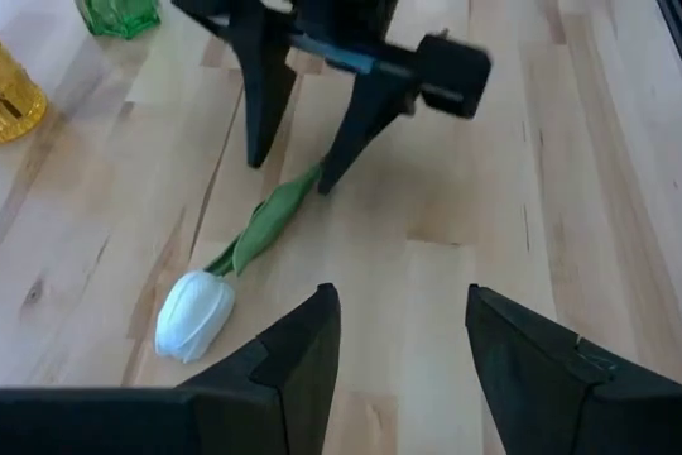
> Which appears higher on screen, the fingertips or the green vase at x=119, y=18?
In the shot, the green vase at x=119, y=18 appears higher than the fingertips.
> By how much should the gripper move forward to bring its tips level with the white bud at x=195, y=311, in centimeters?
The white bud at x=195, y=311: 8.5 cm.
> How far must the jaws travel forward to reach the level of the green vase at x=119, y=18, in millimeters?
Looks like 275 mm.
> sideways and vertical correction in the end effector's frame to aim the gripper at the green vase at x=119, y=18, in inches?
You'd move 8.5 in to the left and 4.2 in up.
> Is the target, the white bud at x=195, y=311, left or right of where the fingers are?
Left, no doubt.
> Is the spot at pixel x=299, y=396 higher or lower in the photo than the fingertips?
In the photo, the spot at pixel x=299, y=396 appears lower than the fingertips.
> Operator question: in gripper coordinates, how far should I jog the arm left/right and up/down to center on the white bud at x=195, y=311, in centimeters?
To line the gripper up with the white bud at x=195, y=311 in its own frame, it should move 9.9 cm to the left and 5.4 cm down.
